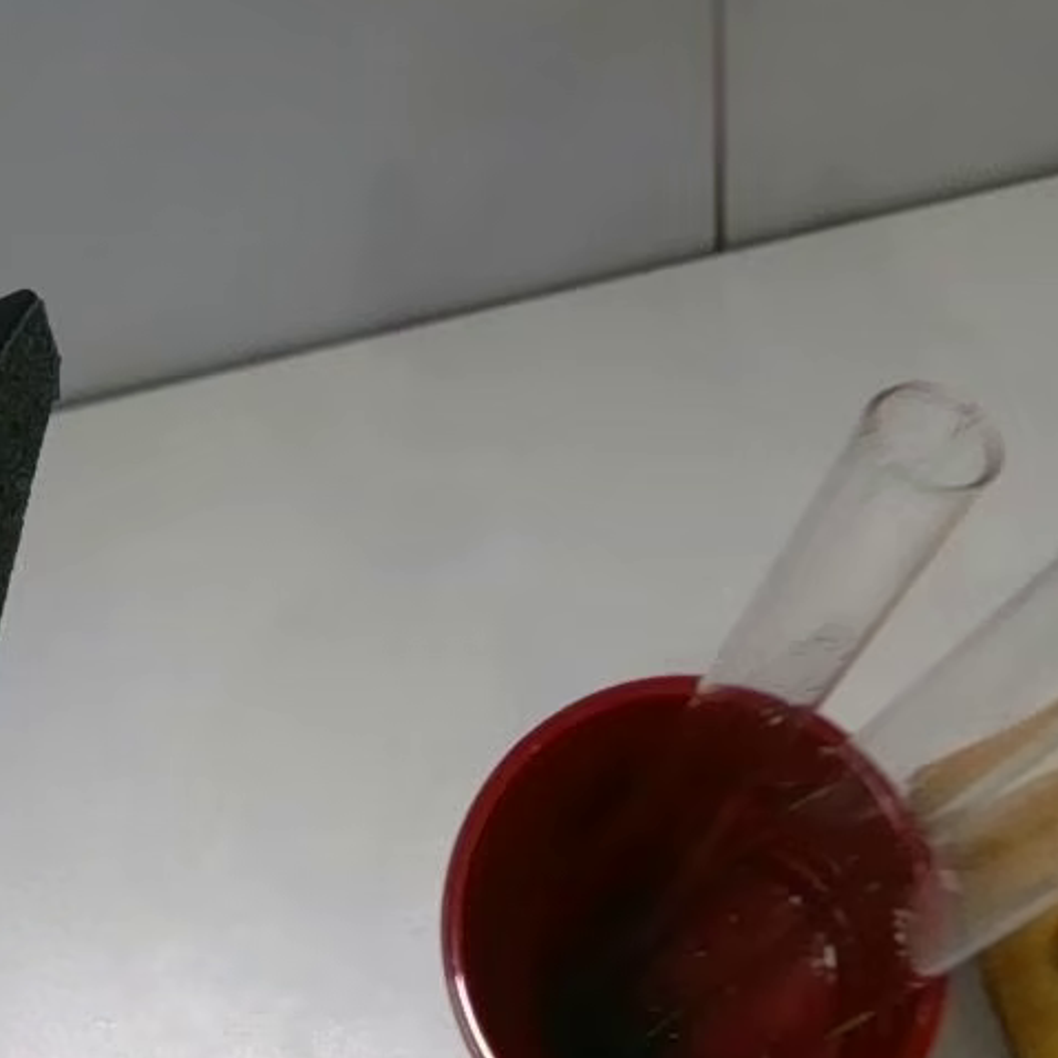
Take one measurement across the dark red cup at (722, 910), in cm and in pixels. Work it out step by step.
True size ≈ 7.7 cm
Edge pixels: (445, 910), (902, 910)
Size in the image = 902 - 445 = 457 px
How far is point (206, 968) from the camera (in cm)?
32.5
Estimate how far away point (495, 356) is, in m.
0.398
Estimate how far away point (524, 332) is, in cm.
40.1
